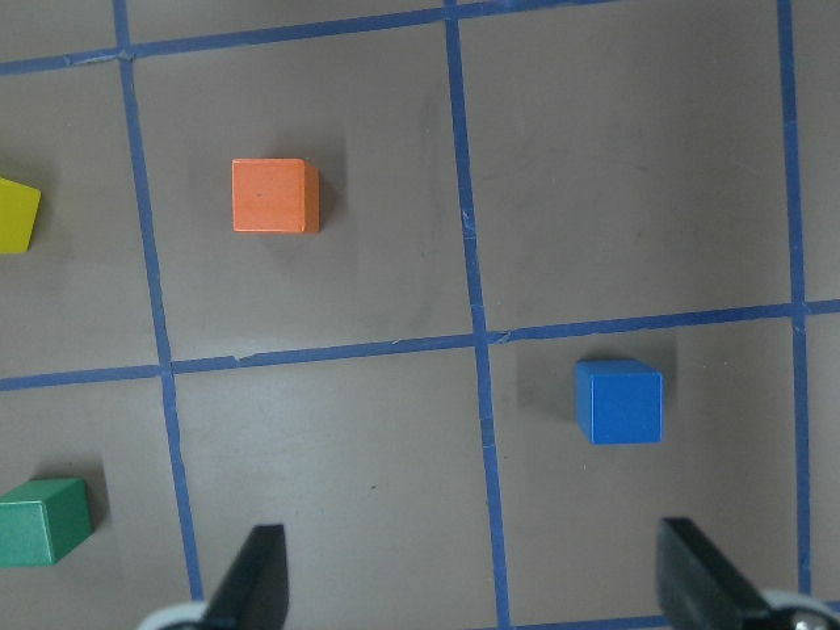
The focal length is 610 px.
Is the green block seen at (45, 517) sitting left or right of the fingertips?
Left, I think.
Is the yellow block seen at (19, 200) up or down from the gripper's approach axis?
Go up.
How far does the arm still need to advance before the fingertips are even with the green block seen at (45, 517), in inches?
10.4 inches in the pointing direction.
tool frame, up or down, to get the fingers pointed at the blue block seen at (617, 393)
You'd move down.
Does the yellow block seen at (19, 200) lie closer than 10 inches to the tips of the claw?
No
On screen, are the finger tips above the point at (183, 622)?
Yes.
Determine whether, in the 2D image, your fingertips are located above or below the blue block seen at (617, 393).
In the 2D image, the fingertips are below the blue block seen at (617, 393).
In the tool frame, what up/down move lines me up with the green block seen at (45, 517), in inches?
Go 4.7 inches down.
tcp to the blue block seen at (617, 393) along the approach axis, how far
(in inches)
10.0 inches from the fingertips.
